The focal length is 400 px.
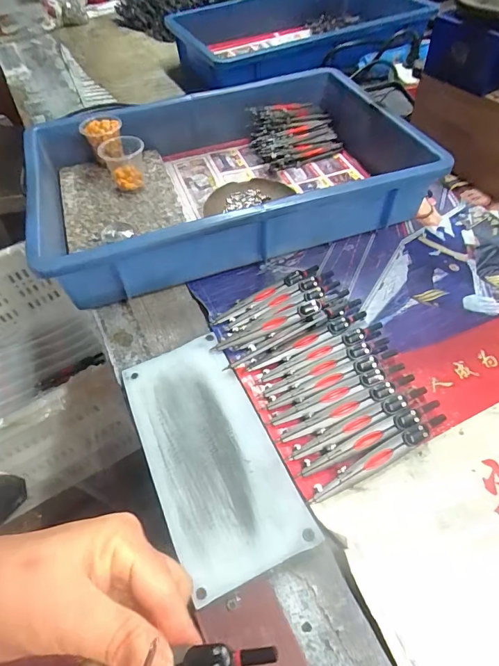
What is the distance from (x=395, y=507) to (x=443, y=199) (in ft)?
1.296

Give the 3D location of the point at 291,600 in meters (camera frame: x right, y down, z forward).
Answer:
(0.027, 0.173, 0.261)

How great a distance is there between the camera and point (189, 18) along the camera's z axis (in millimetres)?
845

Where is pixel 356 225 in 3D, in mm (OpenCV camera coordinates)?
(121, -121, 456)

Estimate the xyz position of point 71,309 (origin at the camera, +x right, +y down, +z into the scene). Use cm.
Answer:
(-36.7, -4.9, 83.1)

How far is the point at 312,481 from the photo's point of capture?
30.0cm

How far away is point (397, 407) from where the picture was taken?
331 mm

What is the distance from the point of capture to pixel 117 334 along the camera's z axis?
402 mm

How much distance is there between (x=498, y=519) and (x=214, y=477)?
0.671ft

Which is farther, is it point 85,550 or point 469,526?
point 469,526

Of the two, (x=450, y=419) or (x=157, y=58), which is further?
(x=157, y=58)

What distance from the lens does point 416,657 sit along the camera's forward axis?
0.791 feet

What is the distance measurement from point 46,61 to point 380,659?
44.67 inches

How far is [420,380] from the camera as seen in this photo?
1.156 ft

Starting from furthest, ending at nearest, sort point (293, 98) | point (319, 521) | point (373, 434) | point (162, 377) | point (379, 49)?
point (379, 49) → point (293, 98) → point (162, 377) → point (373, 434) → point (319, 521)

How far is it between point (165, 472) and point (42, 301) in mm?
630

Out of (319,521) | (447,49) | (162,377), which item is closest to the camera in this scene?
(319,521)

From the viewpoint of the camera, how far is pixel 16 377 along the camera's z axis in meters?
0.750

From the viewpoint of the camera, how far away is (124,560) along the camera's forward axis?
8.09 inches

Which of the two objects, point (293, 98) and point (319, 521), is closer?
point (319, 521)

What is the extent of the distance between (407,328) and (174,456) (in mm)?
247

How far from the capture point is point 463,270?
439 millimetres

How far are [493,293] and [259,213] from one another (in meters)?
0.253
